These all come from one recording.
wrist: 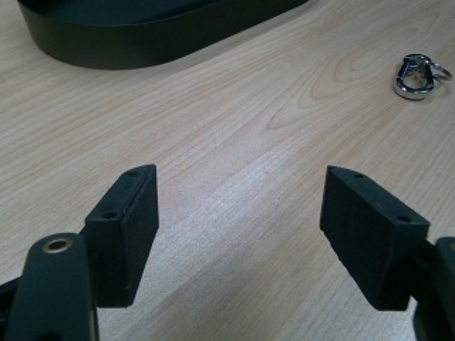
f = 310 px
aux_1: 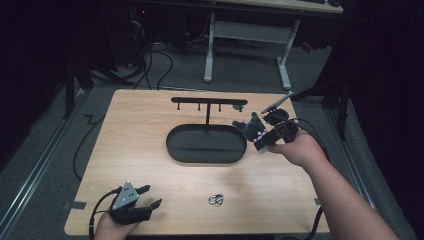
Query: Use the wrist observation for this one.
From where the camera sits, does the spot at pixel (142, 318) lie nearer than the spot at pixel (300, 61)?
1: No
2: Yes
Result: 2
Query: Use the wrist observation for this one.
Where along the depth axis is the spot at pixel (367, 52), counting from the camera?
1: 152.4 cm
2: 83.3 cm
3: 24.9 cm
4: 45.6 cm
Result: 3
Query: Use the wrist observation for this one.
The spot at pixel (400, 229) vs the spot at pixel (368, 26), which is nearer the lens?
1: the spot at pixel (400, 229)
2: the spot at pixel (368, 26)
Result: 1
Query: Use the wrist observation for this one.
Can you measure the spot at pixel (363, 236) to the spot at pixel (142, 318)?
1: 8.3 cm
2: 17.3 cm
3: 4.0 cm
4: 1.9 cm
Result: 1
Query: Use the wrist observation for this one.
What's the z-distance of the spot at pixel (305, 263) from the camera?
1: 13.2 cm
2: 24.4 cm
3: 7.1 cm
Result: 1
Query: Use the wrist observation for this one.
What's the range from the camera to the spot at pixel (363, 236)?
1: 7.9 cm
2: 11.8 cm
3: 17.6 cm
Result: 1
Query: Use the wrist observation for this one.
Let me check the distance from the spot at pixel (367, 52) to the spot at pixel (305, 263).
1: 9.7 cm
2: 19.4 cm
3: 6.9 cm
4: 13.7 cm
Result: 2
